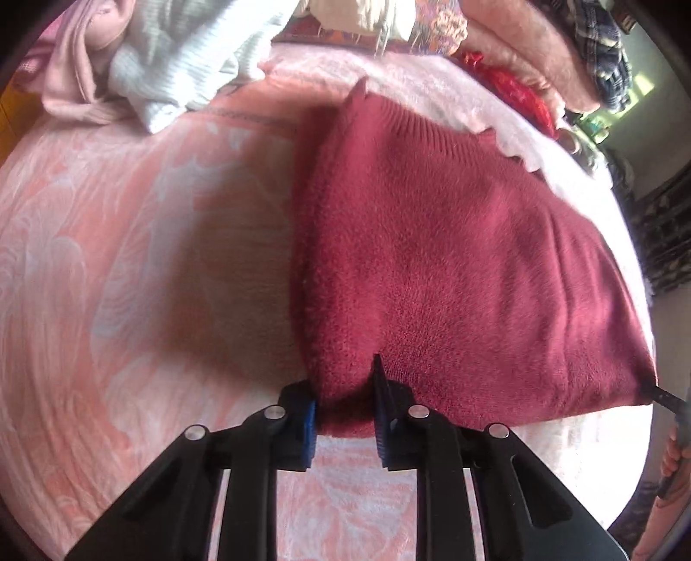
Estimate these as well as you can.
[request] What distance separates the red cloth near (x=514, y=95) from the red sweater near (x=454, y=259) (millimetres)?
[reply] Just about 569 millimetres.
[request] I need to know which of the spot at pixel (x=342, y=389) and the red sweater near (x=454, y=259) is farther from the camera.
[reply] The red sweater near (x=454, y=259) lies farther out.
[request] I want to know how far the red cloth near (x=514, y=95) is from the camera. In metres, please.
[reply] About 0.375 metres from the camera.
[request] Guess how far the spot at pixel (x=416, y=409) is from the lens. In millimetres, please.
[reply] 81 millimetres, roughly.
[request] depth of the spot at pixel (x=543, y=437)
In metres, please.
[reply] Roughly 0.159 metres.
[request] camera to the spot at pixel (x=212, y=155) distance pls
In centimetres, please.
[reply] About 18.0 centimetres from the camera.
